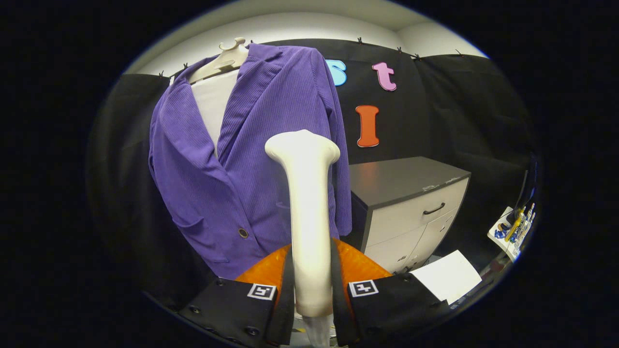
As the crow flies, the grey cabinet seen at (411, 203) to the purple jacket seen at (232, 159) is 42 centimeters.
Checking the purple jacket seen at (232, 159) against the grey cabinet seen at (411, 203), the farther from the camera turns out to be the grey cabinet.
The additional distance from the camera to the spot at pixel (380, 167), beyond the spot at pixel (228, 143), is 31 centimeters.
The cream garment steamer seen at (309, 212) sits 12 centimeters from the camera.
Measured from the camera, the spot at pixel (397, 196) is 33 centimeters away.
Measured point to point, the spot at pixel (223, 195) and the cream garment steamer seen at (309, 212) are 20 centimeters apart.
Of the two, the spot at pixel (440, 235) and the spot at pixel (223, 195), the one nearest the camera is the spot at pixel (223, 195).
